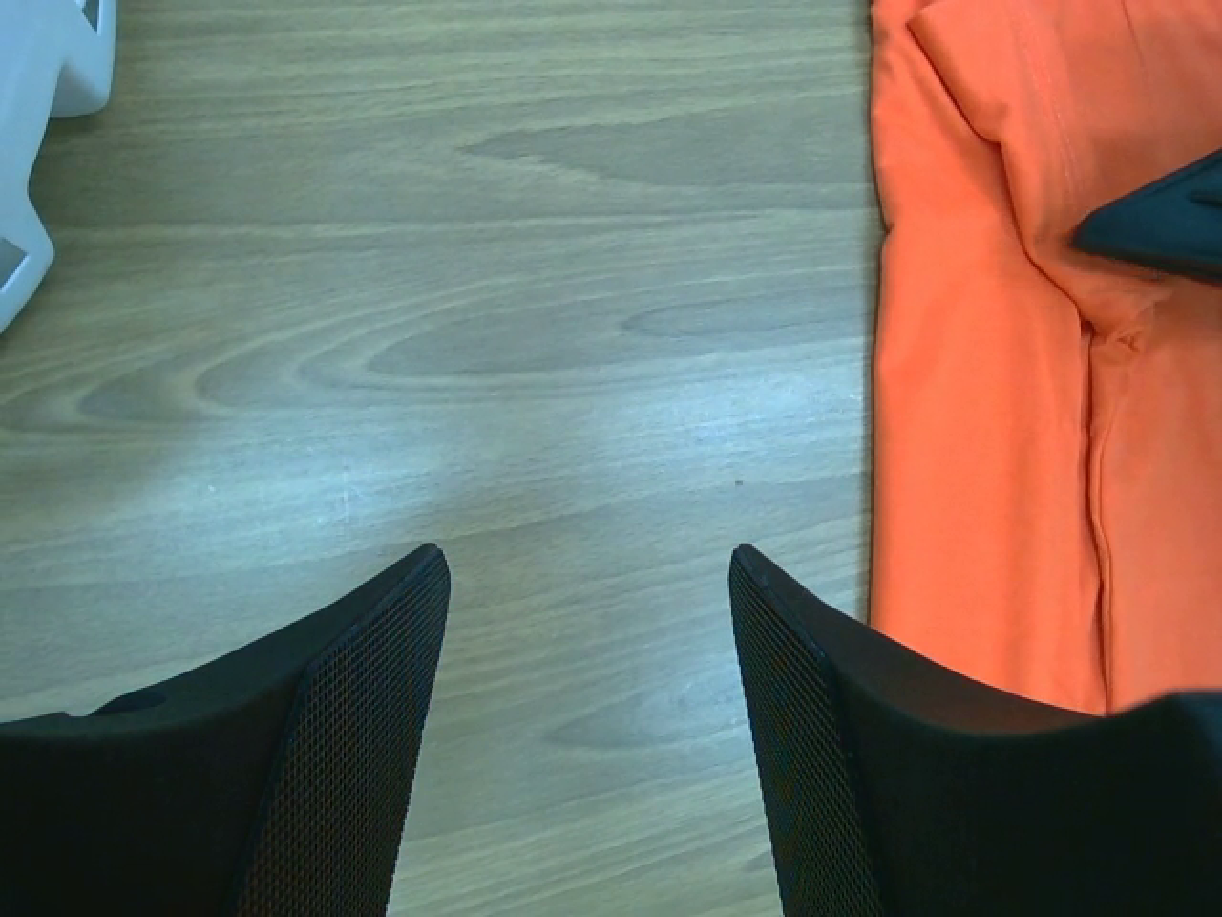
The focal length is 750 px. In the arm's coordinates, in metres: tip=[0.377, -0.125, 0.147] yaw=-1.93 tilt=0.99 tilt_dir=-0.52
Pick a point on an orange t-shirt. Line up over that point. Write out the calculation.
Orange t-shirt: at (1051, 373)
Spot straight below the gripper: (515, 552)
Gap right in the picture ≈ 0.230 m
Gap up in the picture ≈ 0.077 m
Picture right, in the arm's axes = (cos(yaw), sin(yaw)) = (cos(-1.93), sin(-1.93)) = (-0.352, -0.936)
Picture up, in the arm's axes = (-sin(yaw), cos(yaw)) = (0.936, -0.352)
Move = gap right · picture right + gap up · picture up = 0.230 · (-0.352, -0.936) + 0.077 · (0.936, -0.352) = (-0.009, -0.242) m
Target = tip + move = (0.377, -0.125) + (-0.009, -0.242) = (0.368, -0.367) m
Distance to move = √((-0.009)² + (-0.242)²) = 0.242 m
Lined up already (within 0.02 m)? 0.242 ≥ 0.02, so no
